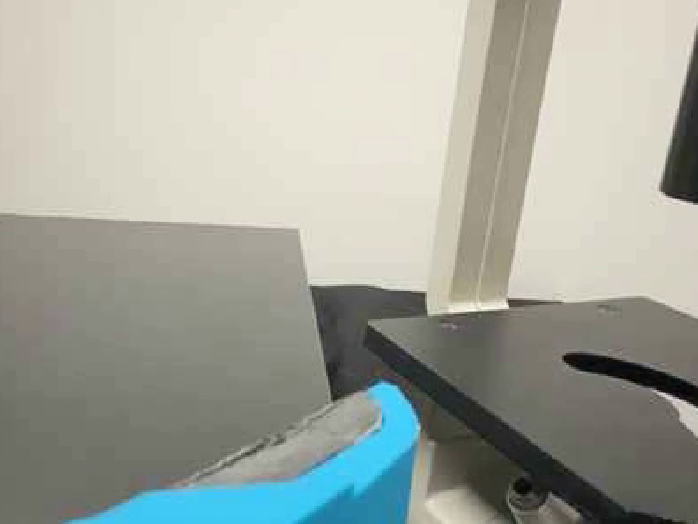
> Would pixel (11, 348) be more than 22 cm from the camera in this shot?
Yes.
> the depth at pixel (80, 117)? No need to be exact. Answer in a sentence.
It's about 109 cm away.
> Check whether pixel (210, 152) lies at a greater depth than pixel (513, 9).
Yes.
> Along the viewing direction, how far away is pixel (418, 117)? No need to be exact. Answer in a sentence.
Pixel (418, 117) sits about 114 cm away.
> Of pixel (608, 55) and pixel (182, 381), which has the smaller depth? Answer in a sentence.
I'd say pixel (182, 381).
